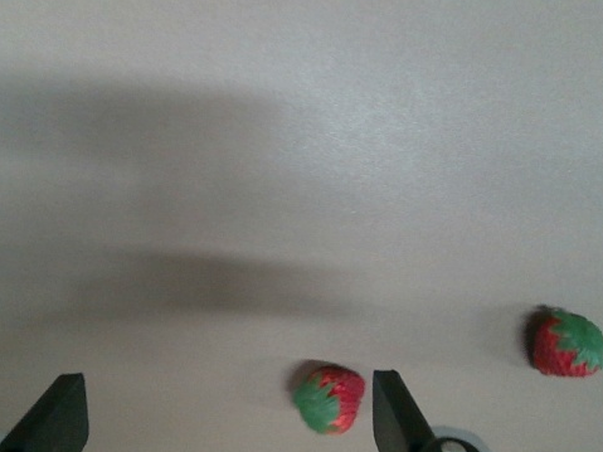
1. Along the approach axis only, how far from the fingertips to the red strawberry at (570, 348)? No need to be exact.
about 7 cm
2. Would you say the red strawberry at (570, 348) is left or right of the gripper?
right
